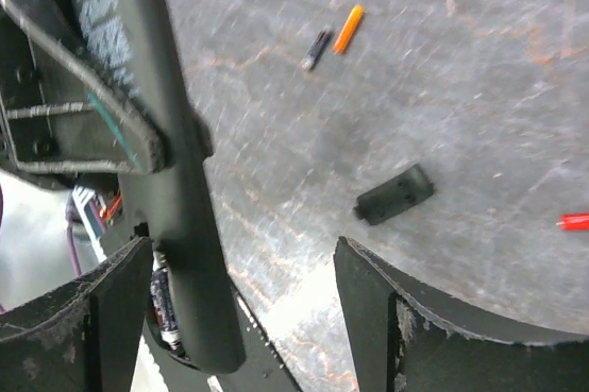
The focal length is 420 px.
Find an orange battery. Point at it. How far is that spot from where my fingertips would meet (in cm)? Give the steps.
Where the fingertips would meet: at (241, 247), depth ≈ 14.9 cm
Orange battery: at (352, 22), depth ≈ 36.9 cm
Forward = object depth − fingertip depth = 36.9 − 14.9 = 22.0 cm
Right of the fingertips ≈ 9.5 cm
Down from the fingertips ≈ -17.3 cm
Total distance = √(forward² + right² + down²) = √(22.0² + 9.5² + (-17.3)²) = 29.6 cm
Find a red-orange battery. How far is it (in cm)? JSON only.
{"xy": [572, 221], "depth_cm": 25.8}
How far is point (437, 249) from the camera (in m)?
0.302
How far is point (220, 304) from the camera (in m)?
0.155
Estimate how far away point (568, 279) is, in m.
0.259
